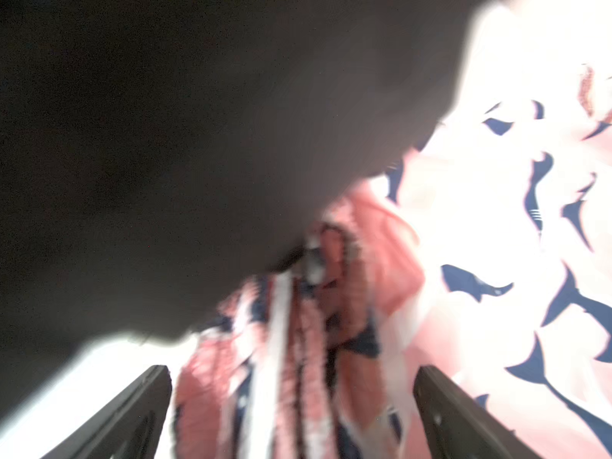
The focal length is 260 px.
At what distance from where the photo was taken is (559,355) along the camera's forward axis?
0.198 meters

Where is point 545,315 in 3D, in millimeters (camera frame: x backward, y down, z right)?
(-203, 59, 176)

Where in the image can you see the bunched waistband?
[279,378]

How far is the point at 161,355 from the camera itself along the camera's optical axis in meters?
0.124

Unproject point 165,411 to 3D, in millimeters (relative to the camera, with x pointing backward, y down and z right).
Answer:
(-90, 61, -51)

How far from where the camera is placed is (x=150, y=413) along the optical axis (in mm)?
80

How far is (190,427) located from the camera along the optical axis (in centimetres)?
7.9

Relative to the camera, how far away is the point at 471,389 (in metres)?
0.178

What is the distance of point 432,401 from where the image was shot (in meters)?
0.087

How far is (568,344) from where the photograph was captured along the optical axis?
202 millimetres

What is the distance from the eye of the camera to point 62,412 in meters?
0.105
